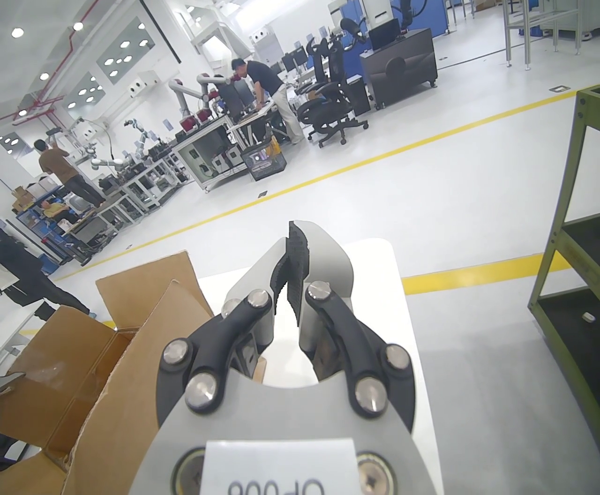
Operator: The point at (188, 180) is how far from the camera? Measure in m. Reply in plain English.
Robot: Somewhere near 5.33 m.
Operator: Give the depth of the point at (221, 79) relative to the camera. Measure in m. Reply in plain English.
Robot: The point at (221, 79) sits about 2.97 m away.
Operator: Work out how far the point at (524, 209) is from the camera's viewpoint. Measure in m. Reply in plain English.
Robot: 1.07 m from the camera.
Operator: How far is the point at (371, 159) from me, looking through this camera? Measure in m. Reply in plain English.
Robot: 2.16 m from the camera.
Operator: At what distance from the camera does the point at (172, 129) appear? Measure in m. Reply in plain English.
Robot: 5.71 m, roughly.
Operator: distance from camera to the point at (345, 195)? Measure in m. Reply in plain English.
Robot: Roughly 1.91 m.
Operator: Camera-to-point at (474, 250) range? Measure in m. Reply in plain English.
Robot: The camera is 1.06 m from the point at (474, 250).
